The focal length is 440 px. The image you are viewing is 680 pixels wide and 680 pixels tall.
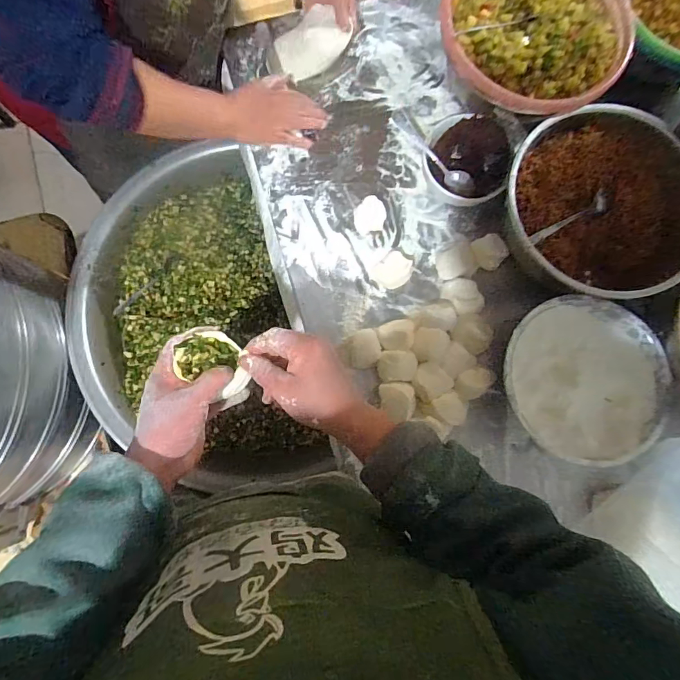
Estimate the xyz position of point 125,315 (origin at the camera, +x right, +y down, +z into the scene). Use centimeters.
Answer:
(-43.9, -5.2, 87.4)

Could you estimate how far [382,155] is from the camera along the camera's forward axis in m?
0.689

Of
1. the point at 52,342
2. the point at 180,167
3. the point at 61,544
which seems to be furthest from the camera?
the point at 180,167

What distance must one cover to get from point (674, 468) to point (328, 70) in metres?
0.780

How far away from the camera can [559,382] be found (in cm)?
62.1

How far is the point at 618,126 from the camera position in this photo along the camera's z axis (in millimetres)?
582

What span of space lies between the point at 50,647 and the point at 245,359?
0.269 m

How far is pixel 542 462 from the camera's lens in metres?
0.640

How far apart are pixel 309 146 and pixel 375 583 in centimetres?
59.7

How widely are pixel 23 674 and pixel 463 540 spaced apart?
1.086 feet

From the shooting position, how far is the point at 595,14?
2.032 ft

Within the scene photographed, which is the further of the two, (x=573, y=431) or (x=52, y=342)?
(x=52, y=342)

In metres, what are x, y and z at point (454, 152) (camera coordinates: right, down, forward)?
(0.161, -0.267, 0.619)

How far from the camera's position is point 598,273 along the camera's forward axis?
2.158ft

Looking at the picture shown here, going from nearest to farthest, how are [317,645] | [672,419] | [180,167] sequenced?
[317,645] → [672,419] → [180,167]

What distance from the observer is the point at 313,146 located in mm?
683

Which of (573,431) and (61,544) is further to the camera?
(573,431)

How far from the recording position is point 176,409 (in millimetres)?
407

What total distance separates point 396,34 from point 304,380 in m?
0.619

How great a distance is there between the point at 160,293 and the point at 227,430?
1.060 ft

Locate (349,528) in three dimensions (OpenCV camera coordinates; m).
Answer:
(0.008, 0.162, 0.379)

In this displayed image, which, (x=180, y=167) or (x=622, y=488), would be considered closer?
(x=622, y=488)

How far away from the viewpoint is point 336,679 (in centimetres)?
21.4
